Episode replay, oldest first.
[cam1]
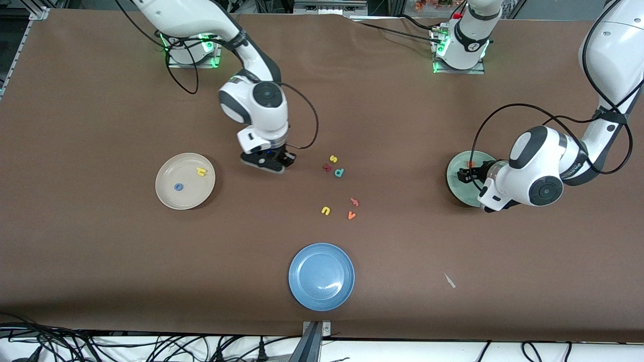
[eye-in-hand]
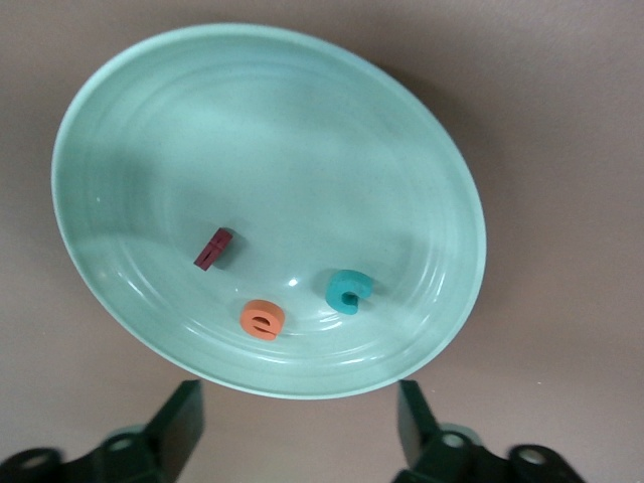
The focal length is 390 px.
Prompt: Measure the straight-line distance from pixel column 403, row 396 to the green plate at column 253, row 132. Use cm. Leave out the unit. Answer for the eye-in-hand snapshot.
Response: 12

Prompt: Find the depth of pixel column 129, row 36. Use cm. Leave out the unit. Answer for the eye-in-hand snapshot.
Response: 16

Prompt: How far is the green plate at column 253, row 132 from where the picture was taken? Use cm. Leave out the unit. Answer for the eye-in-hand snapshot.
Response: 17

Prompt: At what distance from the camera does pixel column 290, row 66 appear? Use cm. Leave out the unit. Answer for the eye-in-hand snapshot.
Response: 15

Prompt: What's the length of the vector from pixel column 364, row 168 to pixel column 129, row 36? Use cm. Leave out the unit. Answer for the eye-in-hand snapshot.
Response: 11

